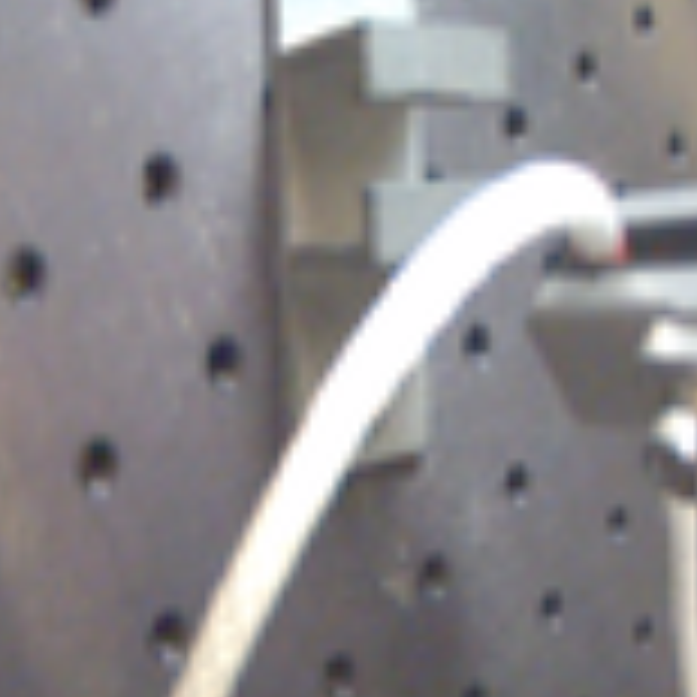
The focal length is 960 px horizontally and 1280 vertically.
Would pixel (656,131) be more than 10 cm from the camera in this shot? Return a boolean.
Answer: true
I want to know how far pixel (475,357) is from the camera. (Unit: centimeters) Digits only.
Answer: 18.6
How much is the distance from pixel (294,629) to pixel (629,520) (centimeters)? Digits only.
Answer: 9.1
What's the as-the-crow-flies distance from pixel (656,131) to pixel (203,429) (centimeters)? Digits only.
Answer: 12.4
Length of the straight line joining pixel (122,565) and pixel (475,357) (centimeters)? Digits only.
Answer: 7.8
